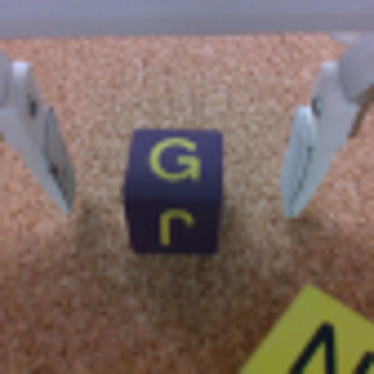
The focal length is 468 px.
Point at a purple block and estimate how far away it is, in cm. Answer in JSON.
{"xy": [188, 193], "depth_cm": 14.5}
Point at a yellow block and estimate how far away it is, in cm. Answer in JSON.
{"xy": [331, 336], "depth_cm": 11.5}
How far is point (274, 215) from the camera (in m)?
0.188
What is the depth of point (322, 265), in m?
0.173
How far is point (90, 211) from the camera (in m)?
0.190
